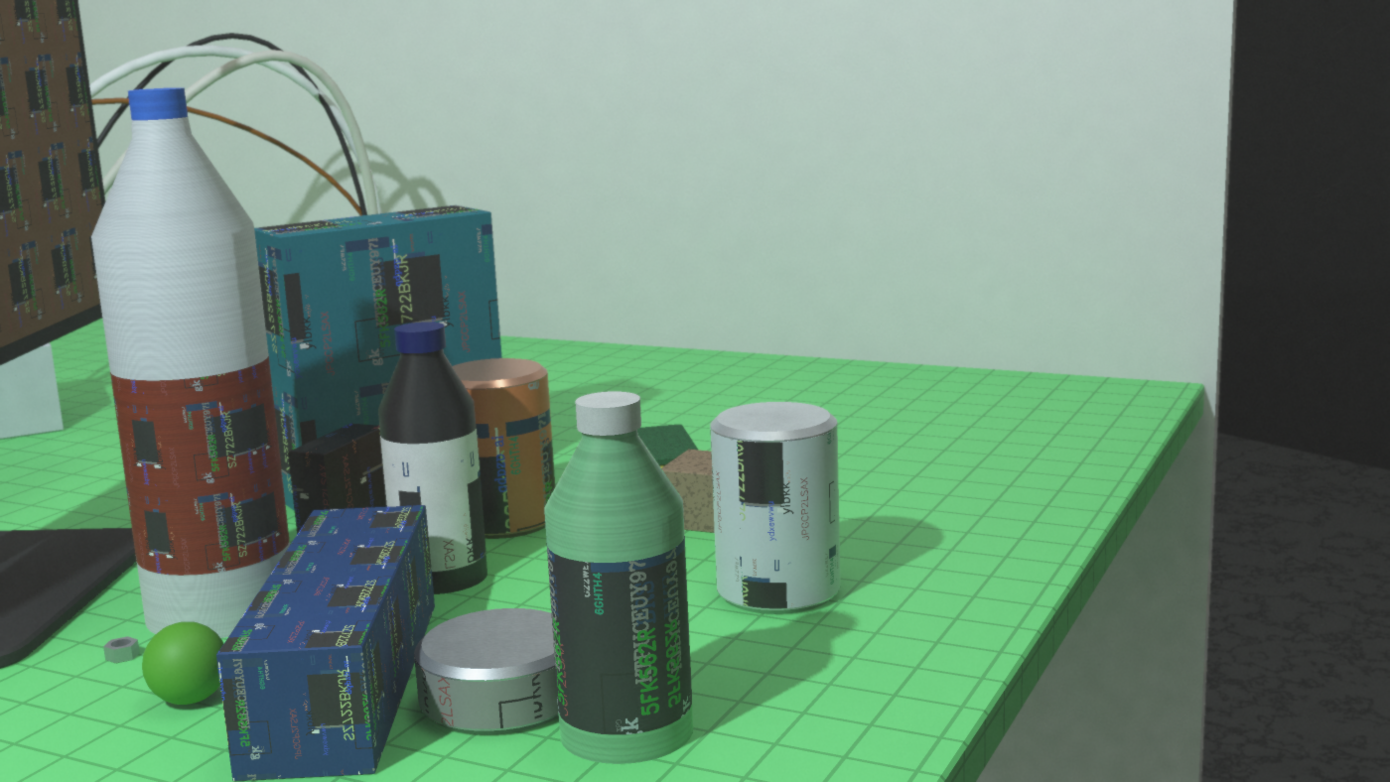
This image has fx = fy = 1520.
**Question:** What distance is the can at [775, 506] from the camera at? Reply in plain English.
**Answer:** Roughly 861mm from the viewpoint.

**Question:** What distance is the bottle at [189, 374] from the camera at? Reply in plain English.
**Answer:** Roughly 843mm from the viewpoint.

**Question:** What distance is the ball at [183, 663] from the camera at? Reply in plain English.
**Answer:** Roughly 775mm from the viewpoint.

